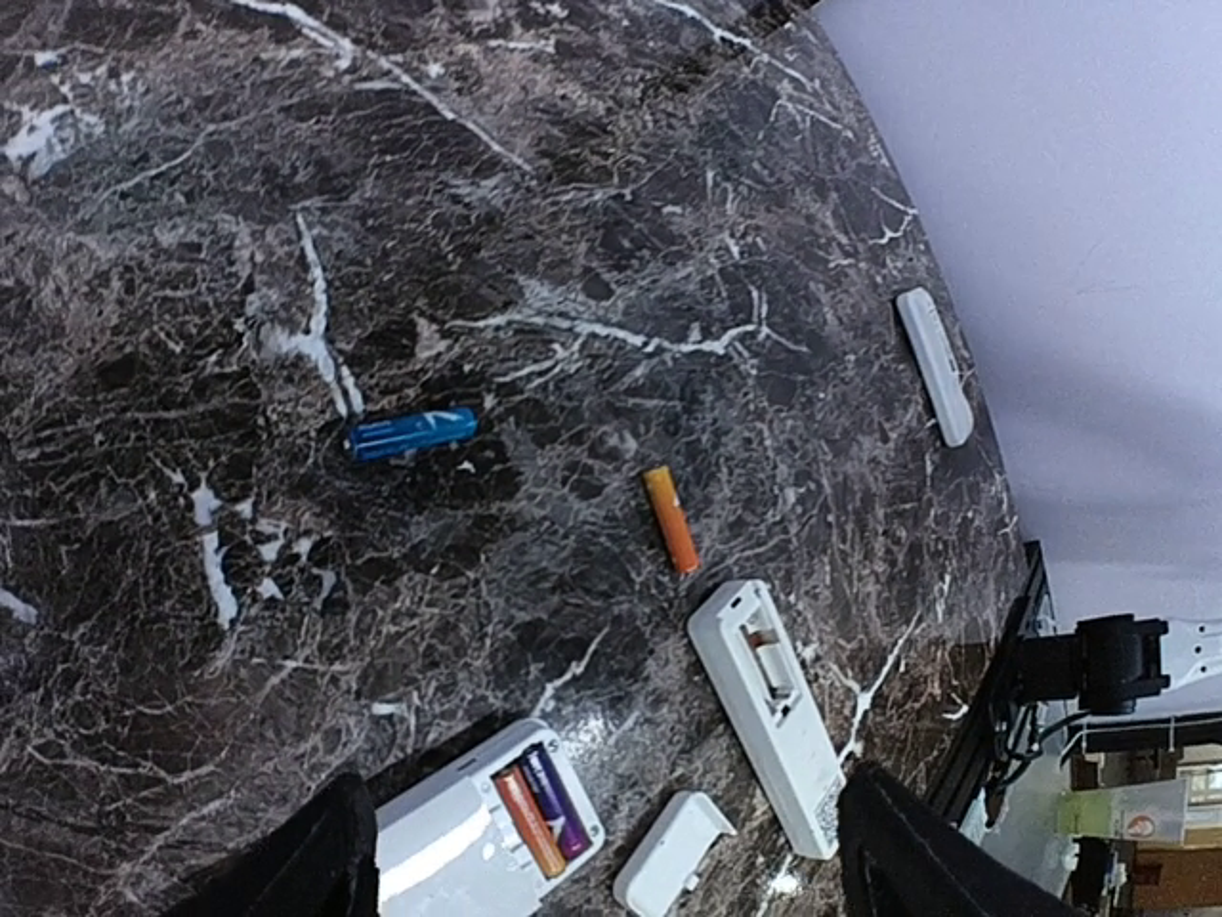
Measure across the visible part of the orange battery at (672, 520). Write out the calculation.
Actual size ≈ 4.3 cm
Edge pixels: (655, 469), (689, 572)
Size in the image = sqrt((689 - 655)^2 + (572 - 469)^2) = 108 px
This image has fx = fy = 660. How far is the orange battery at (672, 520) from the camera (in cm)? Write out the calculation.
Depth = focal length * actual size / size in the image = 660 * 4.3 / 108 = 26.3 cm
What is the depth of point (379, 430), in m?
0.185
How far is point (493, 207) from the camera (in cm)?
24.1
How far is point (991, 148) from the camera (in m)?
0.568
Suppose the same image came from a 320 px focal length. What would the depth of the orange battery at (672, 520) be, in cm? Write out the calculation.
Depth = focal length * actual size / size in the image = 320 * 4.3 / 108 = 12.7 cm
